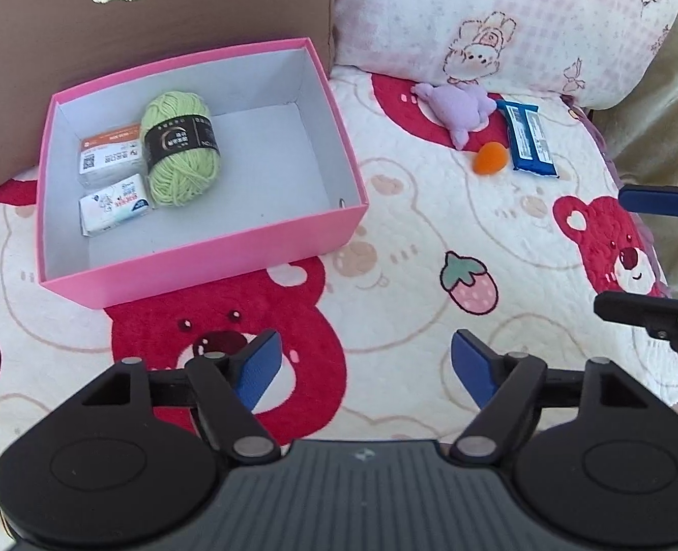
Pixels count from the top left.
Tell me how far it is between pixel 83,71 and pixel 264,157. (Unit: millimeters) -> Approx. 235 mm.
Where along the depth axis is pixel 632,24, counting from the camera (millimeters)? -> Approx. 379 mm.
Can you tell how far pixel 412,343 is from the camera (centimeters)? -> Approx. 38.4 cm.
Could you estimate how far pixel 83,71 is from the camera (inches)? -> Approx. 11.1 in.
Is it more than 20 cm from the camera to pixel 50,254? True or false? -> True.
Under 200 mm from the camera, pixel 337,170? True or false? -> False.
